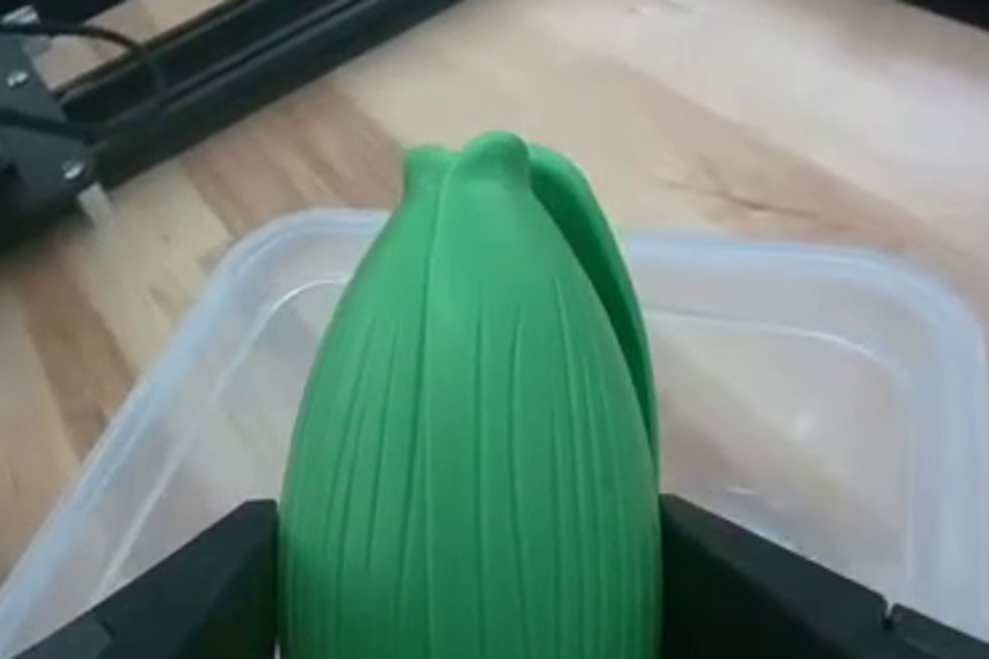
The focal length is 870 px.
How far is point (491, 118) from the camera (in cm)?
35.7
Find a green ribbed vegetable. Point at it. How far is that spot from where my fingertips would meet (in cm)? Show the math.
Where the fingertips would meet: pixel (465, 529), depth ≈ 10.9 cm
Green ribbed vegetable: pixel (473, 465), depth ≈ 8.3 cm
Ahead = object depth - fingertip depth = 8.3 - 10.9 = -2.6 cm
Right of the fingertips ≈ -0.2 cm
Down from the fingertips ≈ -1.0 cm
Straight-line distance = √(ahead² + right² + down²) = √((-2.6)² + (-0.2)² + (-1.0)²) = 2.8 cm
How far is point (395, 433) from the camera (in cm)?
8.5
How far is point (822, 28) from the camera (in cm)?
34.4
